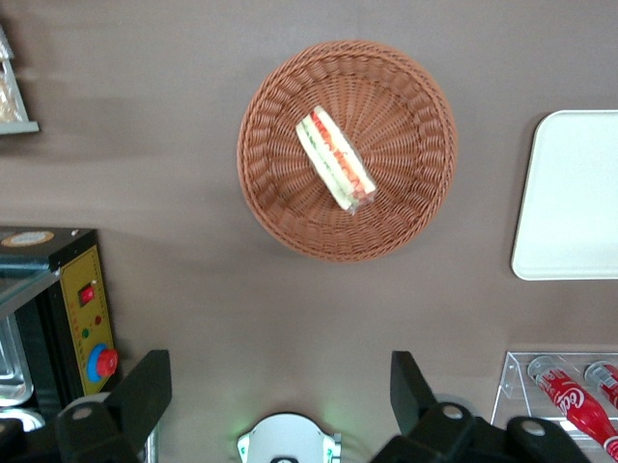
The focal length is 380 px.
The scene depth at the spot at (47, 141) is 540 mm.
From the lens, the spot at (571, 257) is about 607 mm away.
The spot at (531, 232) and the spot at (544, 145) sit about 137 mm from each other.
